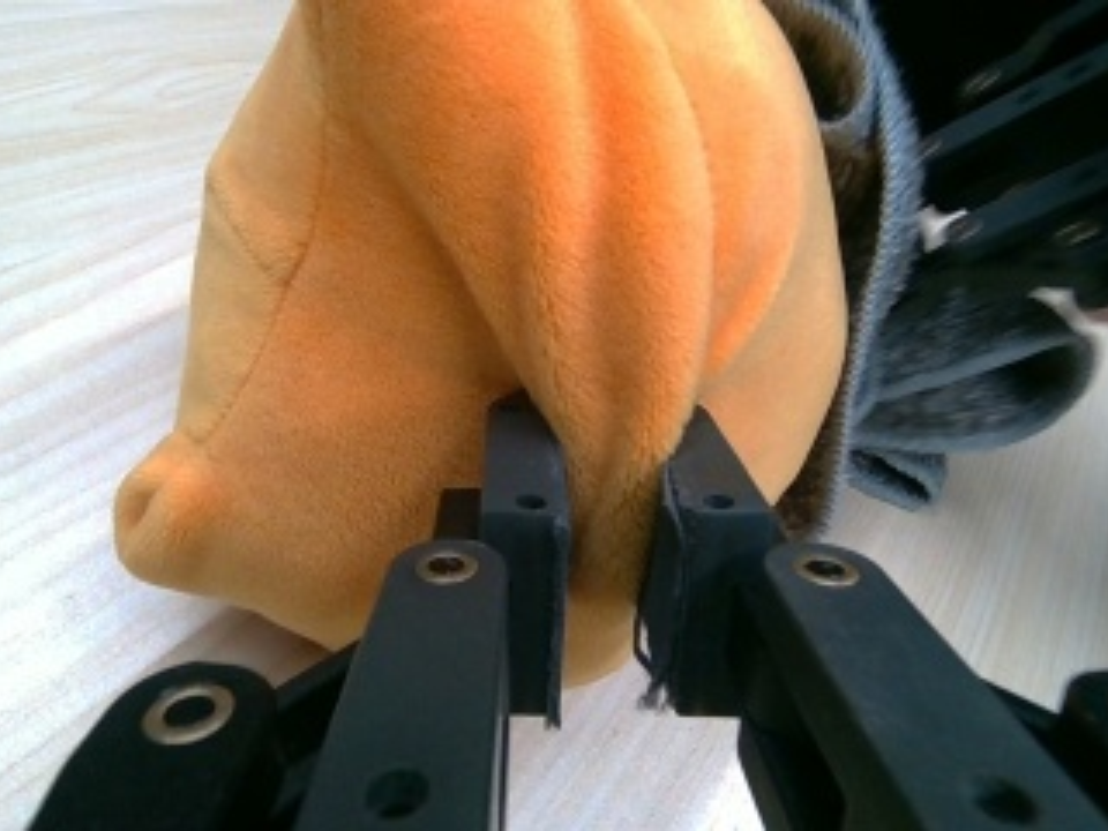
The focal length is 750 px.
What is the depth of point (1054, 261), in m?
0.157
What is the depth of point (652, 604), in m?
0.084
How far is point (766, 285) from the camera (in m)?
0.098
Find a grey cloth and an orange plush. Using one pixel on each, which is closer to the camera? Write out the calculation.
Grey cloth: pixel (915, 347), depth ≈ 18.9 cm
Orange plush: pixel (486, 261), depth ≈ 8.7 cm
Compare the depths: 8.7 < 18.9
Closer to the camera: orange plush
